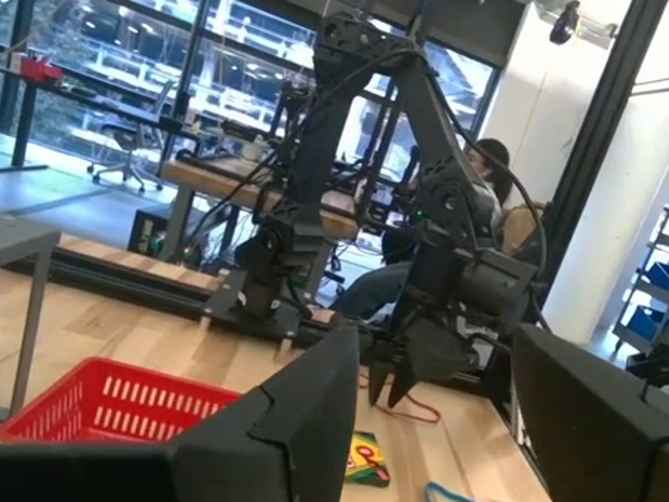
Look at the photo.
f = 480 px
Left or right of the claw is the red basket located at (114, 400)? Answer in a sentence.
Answer: To line up with the red basket, the gripper must shift left.
Would the gripper still be short of the red basket after advancing 110mm in the direction it points?
Answer: Yes.
